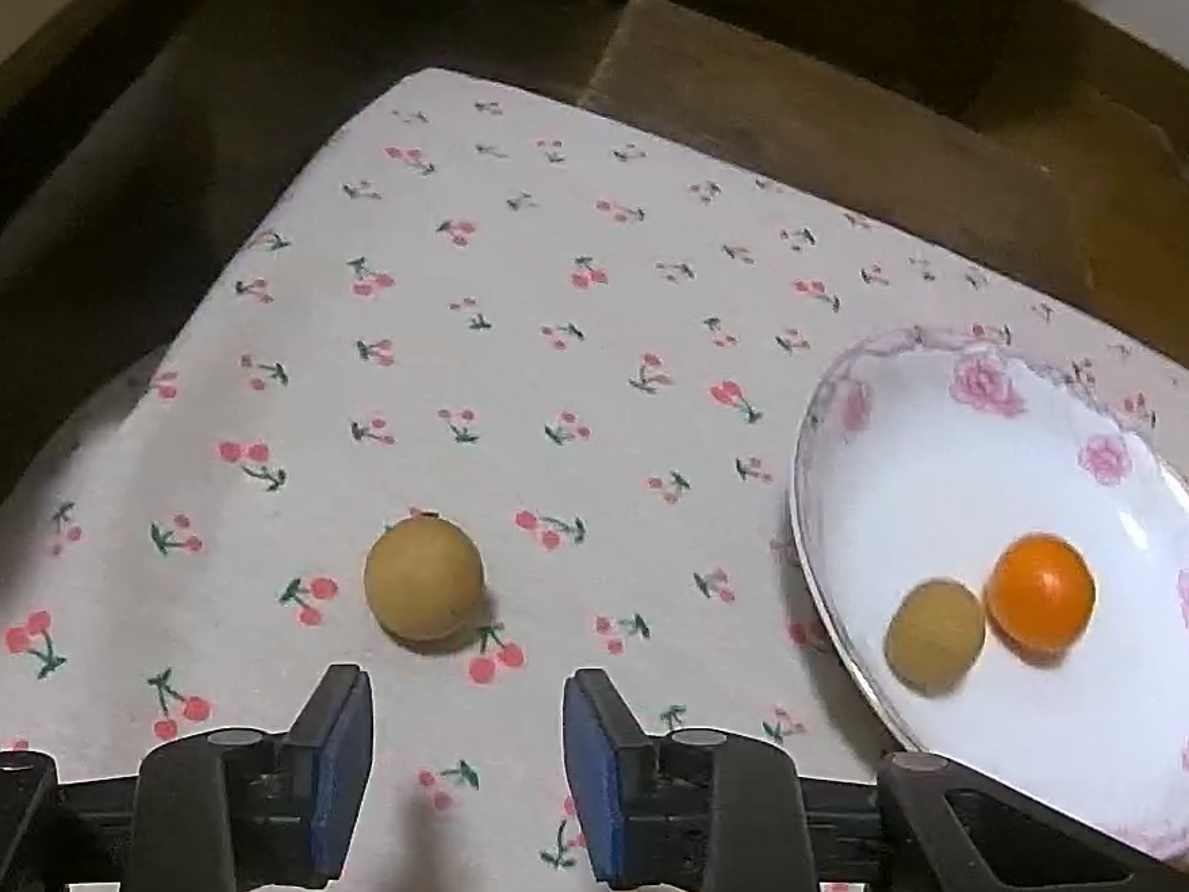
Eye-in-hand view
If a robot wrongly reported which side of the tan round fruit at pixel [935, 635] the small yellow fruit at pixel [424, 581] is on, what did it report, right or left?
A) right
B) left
A) right
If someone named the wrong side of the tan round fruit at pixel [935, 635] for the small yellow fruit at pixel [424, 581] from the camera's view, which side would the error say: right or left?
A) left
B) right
B) right
